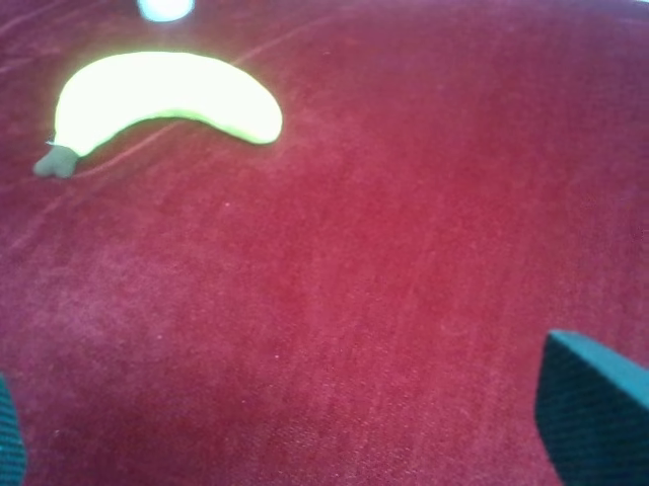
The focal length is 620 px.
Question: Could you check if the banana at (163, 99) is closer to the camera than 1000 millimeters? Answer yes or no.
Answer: yes

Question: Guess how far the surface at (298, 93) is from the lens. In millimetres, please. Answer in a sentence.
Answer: It's roughly 508 millimeters from the lens.

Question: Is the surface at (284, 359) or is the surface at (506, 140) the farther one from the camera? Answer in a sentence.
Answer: The more distant is the surface at (506, 140).

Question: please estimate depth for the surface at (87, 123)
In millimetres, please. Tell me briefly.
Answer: 473 millimeters or so.

